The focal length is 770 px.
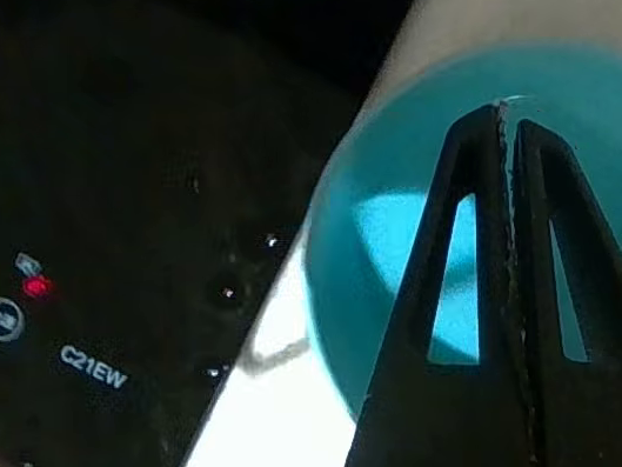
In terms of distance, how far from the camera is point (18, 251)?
250mm

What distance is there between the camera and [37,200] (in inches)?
9.71

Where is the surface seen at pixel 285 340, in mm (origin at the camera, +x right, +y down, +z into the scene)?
(-7, 33, 247)

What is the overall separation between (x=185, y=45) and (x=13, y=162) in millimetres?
63

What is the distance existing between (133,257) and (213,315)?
3.0cm

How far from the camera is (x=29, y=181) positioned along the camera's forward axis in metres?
0.246

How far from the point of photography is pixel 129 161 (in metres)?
0.241

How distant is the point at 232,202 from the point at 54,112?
0.060 meters

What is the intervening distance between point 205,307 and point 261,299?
17 millimetres

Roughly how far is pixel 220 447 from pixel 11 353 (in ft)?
0.231

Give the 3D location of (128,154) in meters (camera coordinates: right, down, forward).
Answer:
(-0.054, -0.024, 0.240)

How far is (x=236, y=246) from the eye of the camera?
0.240 metres

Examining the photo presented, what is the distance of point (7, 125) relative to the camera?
0.803ft

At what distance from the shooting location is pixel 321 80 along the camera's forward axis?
0.230 m

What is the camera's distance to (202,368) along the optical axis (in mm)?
246

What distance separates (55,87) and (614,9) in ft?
0.555

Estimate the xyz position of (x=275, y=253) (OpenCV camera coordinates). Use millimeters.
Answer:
(-10, 6, 239)

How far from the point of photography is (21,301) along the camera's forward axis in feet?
0.827
